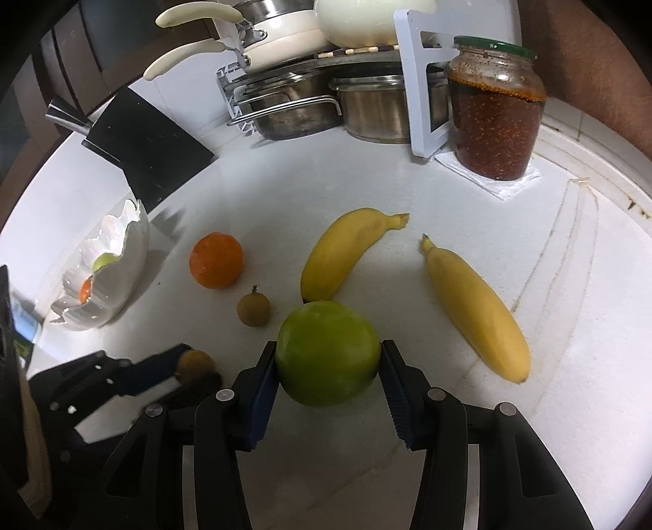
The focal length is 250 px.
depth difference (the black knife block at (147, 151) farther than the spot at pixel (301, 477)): 0.194 metres
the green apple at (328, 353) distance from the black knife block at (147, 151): 0.440 metres
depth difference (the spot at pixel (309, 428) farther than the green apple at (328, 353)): 0.025 metres
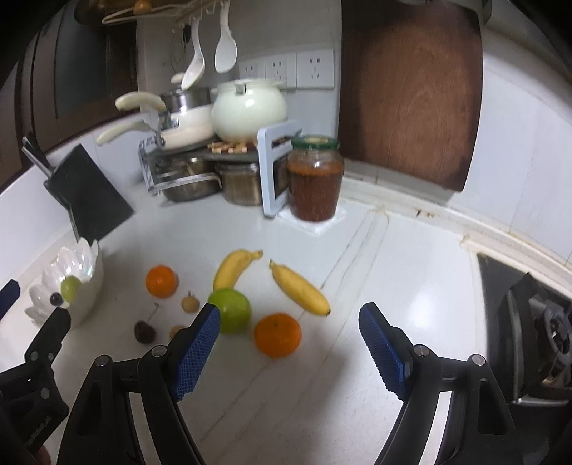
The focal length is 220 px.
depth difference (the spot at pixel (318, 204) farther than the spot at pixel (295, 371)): 0.179 metres
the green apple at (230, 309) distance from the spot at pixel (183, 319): 0.086 metres
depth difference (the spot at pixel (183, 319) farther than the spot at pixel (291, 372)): 0.048 metres
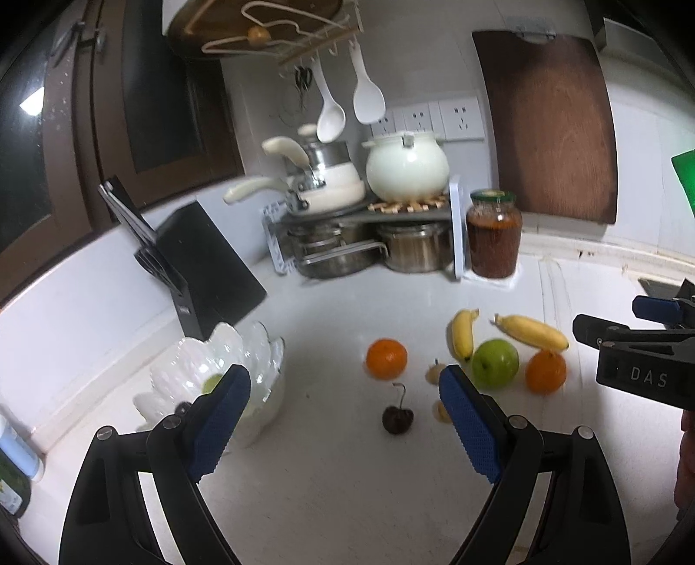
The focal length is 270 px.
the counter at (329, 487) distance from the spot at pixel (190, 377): 0.234 metres
